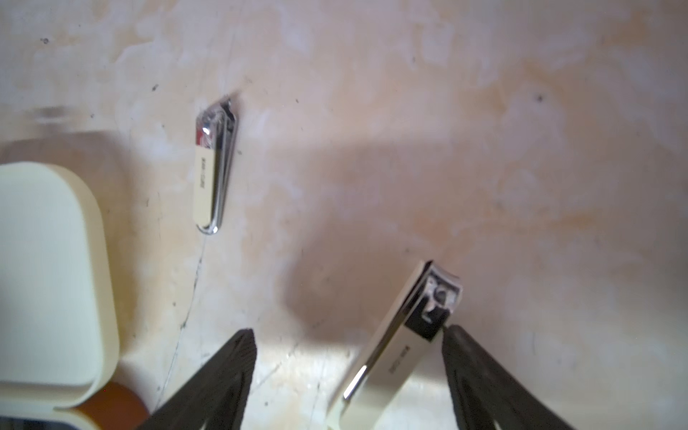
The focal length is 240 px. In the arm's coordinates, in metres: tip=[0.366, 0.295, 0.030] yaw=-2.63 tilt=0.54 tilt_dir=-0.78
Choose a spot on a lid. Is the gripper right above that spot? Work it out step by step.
Lid: at (58, 323)
Where the gripper would land: (352, 329)
Error right in the picture ≈ -0.163 m
Error up in the picture ≈ -0.006 m, ignoring height (the point only appears above the landing spot because of the viewpoint)
Picture right, in the arm's axes = (cos(yaw), sin(yaw)) = (cos(-2.63), sin(-2.63)) = (-0.872, -0.490)
Picture up, in the arm's axes = (-sin(yaw), cos(yaw)) = (0.490, -0.872)
Move = error right × picture right + error up × picture up = -0.163 × (-0.872, -0.490) + (-0.006) × (0.490, -0.872) = (0.139, 0.085) m
Target = tip + move = (0.366, 0.295) + (0.139, 0.085) = (0.505, 0.380) m
Distance to move = √(0.139² + 0.085²) = 0.163 m
Lined up (within 0.02 m)? 0.163 ≥ 0.02, so no
